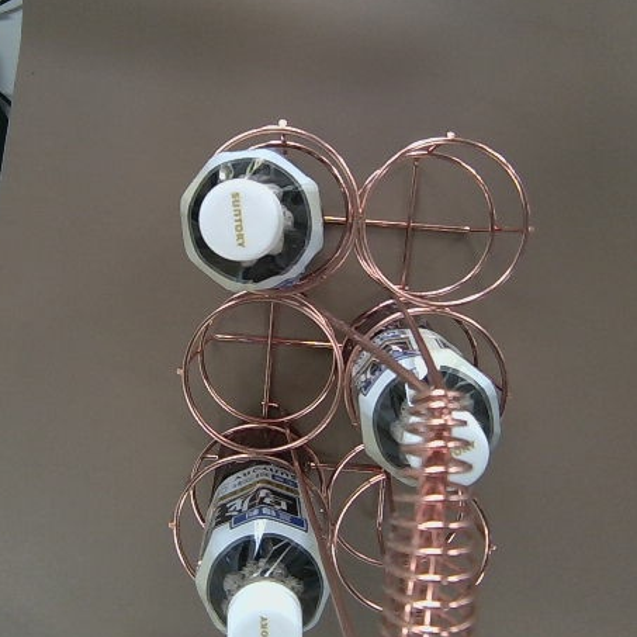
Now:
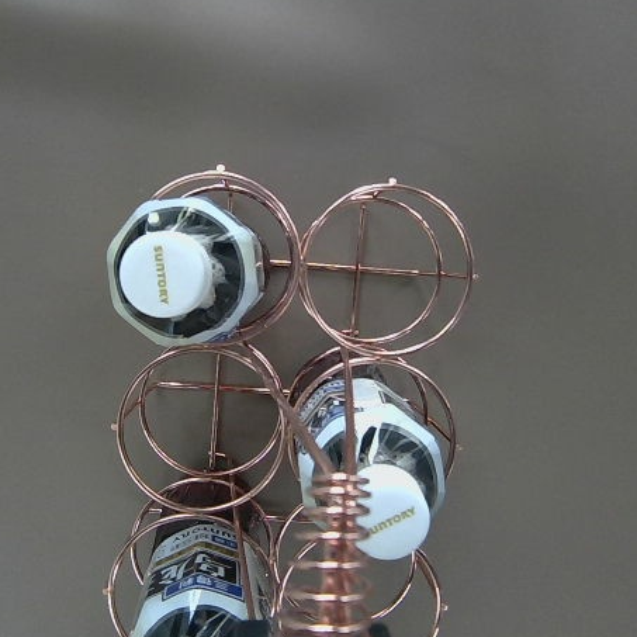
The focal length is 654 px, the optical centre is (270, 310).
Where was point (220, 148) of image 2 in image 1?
[276, 107]
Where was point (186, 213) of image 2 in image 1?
[255, 163]
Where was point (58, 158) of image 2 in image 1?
[119, 118]
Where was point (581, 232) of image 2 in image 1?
[635, 189]
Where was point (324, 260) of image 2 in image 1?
[376, 217]
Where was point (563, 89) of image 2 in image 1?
[620, 43]
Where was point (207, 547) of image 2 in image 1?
[268, 484]
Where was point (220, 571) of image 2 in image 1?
[282, 505]
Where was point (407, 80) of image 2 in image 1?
[461, 37]
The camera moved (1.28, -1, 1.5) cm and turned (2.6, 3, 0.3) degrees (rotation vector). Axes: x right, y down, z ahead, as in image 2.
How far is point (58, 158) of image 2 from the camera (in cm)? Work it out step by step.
Same point in image 1: (119, 118)
Lens distortion: small
Without the rotation = (119, 118) rotated by (-2.6, -3, -0.3) degrees = (84, 148)
Disparity in x = 84 - 58 = 26 px
Pixels from centre = 84 - 270 = -186 px
Depth = (focal length × move right - pixels from centre × move ahead) / disparity = (654 × 1.28 - (-186) × 1.5) / 26 = (837.12 - (-279)) / 26 = 1116.12 / 26 = 42.9 cm
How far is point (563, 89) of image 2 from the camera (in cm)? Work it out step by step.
Same point in image 1: (620, 43)
Lens distortion: small
Without the rotation = (620, 43) rotated by (-2.6, -3, -0.3) degrees = (570, 82)
Disparity in x = 570 - 563 = 7 px, too small to triangulate
Estimated depth ≈ 43.6 cm
